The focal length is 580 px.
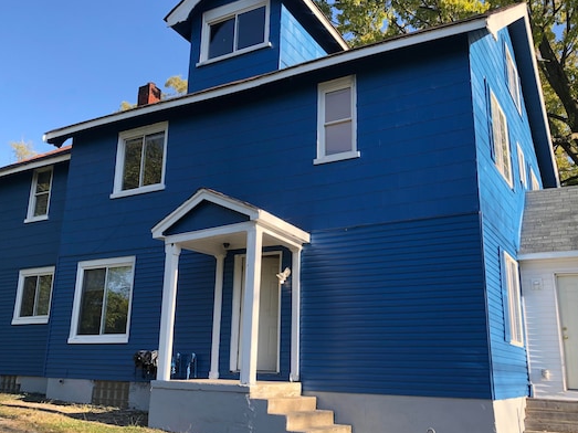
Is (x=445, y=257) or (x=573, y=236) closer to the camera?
(x=445, y=257)

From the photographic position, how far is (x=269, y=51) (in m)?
11.8

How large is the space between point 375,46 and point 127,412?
7.43 meters

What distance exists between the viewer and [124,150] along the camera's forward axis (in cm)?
1226

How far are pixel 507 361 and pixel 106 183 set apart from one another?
27.8 feet

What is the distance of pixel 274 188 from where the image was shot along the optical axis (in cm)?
1002

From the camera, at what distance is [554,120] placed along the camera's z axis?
77.7 feet

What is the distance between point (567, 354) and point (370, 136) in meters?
5.00

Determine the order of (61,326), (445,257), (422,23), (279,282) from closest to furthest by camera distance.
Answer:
(445,257), (279,282), (61,326), (422,23)

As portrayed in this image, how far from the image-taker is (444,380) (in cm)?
779

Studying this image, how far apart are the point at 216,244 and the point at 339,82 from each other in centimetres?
347

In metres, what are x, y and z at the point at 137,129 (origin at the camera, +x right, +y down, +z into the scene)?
(-3.20, -1.83, 12.13)

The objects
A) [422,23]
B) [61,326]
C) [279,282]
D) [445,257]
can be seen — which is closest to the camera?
[445,257]

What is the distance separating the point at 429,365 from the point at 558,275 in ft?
12.3

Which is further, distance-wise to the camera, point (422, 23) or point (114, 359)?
point (422, 23)

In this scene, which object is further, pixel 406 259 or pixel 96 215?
pixel 96 215

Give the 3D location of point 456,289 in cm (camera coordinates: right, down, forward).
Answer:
(232, 102, 800)

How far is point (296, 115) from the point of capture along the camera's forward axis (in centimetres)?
1013

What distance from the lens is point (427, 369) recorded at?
312 inches

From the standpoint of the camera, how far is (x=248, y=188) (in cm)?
1033

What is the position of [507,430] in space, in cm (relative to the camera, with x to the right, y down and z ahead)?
(299, 292, 788)

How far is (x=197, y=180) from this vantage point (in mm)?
10971

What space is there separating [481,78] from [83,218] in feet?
27.3
